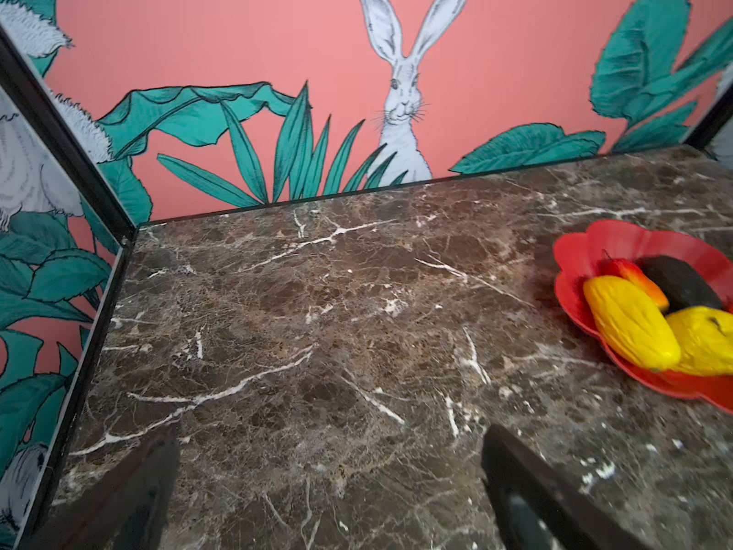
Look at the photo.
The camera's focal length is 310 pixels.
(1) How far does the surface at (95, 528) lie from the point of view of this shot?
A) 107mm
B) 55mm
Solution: B
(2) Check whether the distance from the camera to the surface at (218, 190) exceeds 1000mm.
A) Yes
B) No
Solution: B
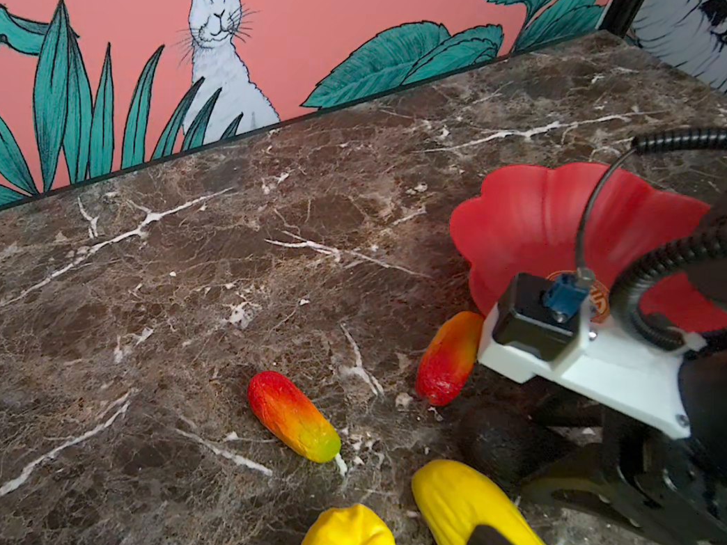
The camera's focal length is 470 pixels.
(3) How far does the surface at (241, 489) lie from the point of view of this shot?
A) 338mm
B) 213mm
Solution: A
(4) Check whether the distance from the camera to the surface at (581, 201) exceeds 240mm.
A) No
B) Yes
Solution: B
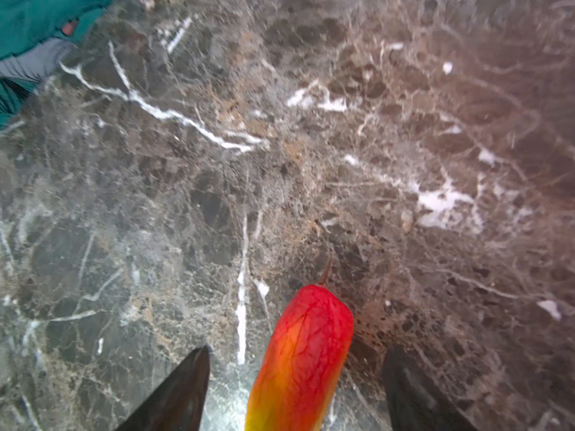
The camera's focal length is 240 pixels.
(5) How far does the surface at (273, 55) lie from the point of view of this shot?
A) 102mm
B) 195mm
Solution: B
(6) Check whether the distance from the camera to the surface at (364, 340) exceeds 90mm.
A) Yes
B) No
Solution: A
